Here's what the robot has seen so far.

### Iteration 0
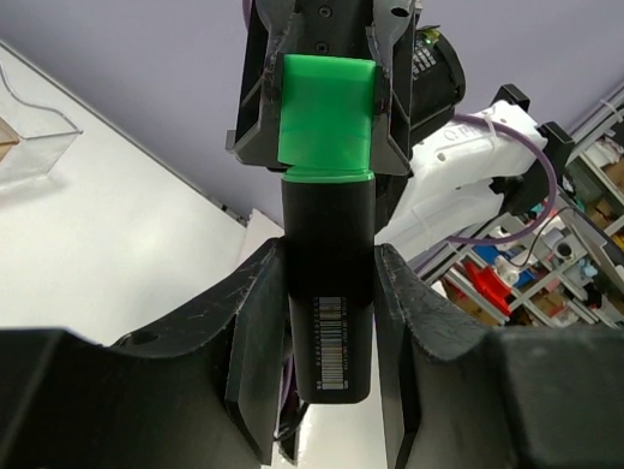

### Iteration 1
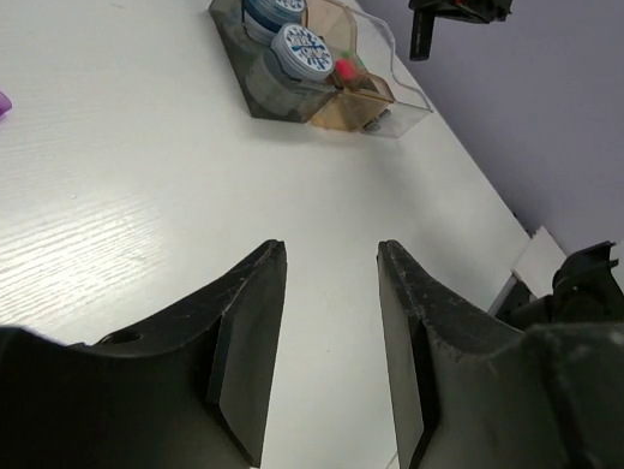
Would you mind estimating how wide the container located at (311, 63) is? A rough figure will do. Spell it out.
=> seventy-two millimetres
